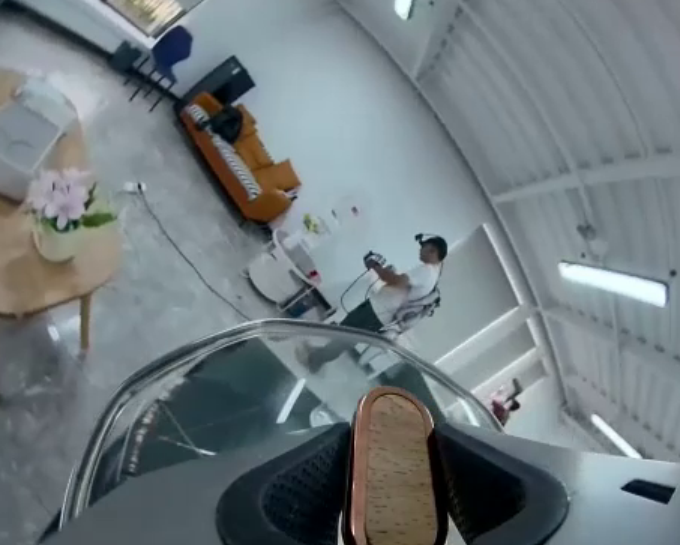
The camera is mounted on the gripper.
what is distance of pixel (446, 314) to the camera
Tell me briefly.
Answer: About 3.01 m.
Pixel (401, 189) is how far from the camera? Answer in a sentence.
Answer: It's about 2.77 m away.
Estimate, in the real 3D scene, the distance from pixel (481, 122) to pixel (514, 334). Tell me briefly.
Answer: Approximately 3.15 m.
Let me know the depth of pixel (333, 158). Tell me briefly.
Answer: About 2.80 m from the camera.
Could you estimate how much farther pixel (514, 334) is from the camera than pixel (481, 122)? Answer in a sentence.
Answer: Pixel (514, 334) sits 0.84 m further back.
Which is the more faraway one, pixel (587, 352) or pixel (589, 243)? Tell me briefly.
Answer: Probably pixel (587, 352).
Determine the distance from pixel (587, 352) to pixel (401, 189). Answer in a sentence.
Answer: That's roughly 3.63 m.
